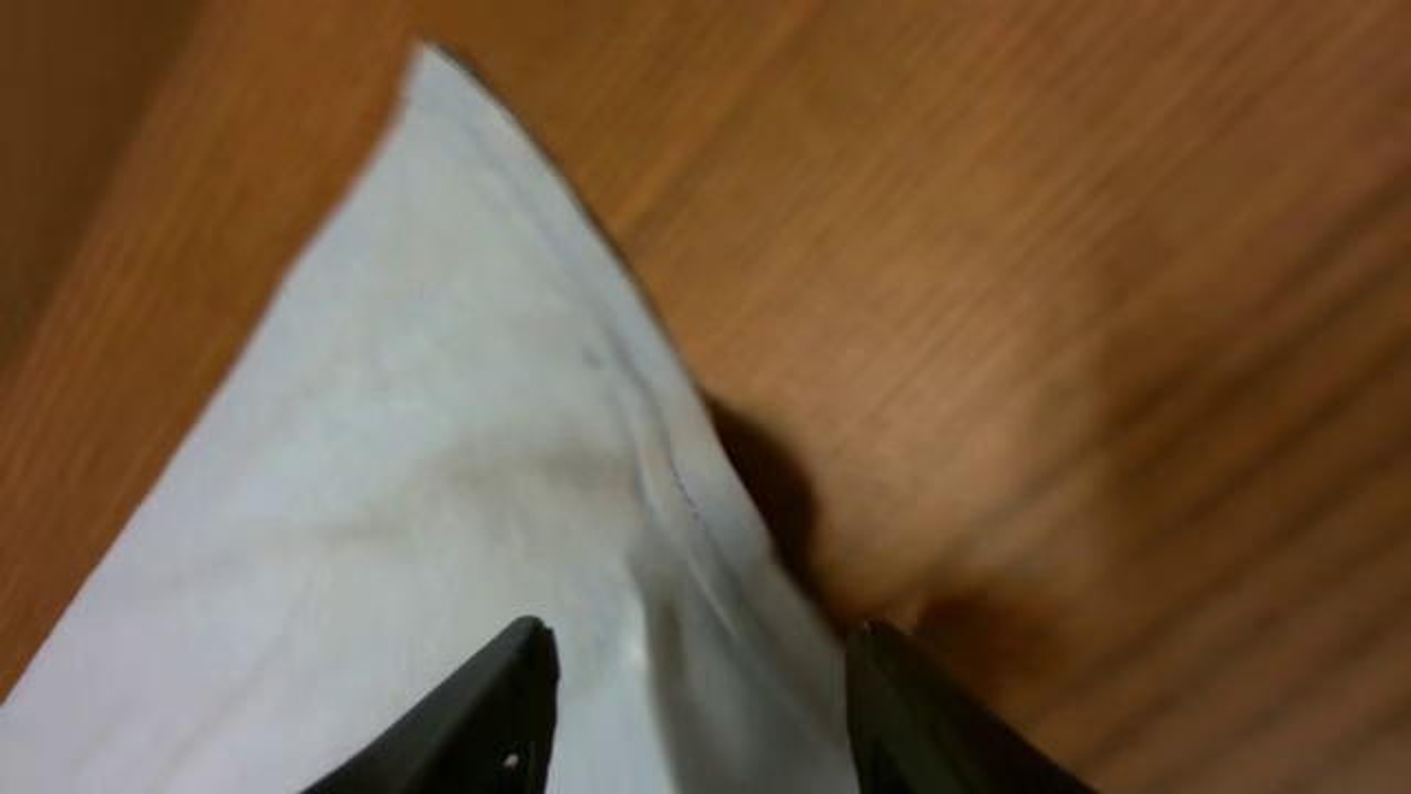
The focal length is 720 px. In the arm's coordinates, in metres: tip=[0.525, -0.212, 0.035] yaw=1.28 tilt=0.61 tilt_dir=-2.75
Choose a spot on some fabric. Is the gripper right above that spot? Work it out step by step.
Fabric: at (448, 473)
Going straight down, the gripper lands at: (788, 590)
Offset right in the image ≈ -0.083 m
Offset up in the image ≈ 0.019 m
Image right, in the arm's axes = (cos(yaw), sin(yaw)) = (cos(1.28), sin(1.28)) = (0.287, 0.958)
Image up, in the arm's axes = (-sin(yaw), cos(yaw)) = (-0.958, 0.287)
Move = offset right × image right + offset up × image up = -0.083 × (0.287, 0.958) + 0.019 × (-0.958, 0.287) = (-0.042, -0.074) m
New position = tip + move = (0.525, -0.212) + (-0.042, -0.074) = (0.483, -0.286) m
Length of the move = √((-0.042)² + (-0.074)²) = 0.085 m
Lined up (within 0.02 m)? 0.085 ≥ 0.02, so no
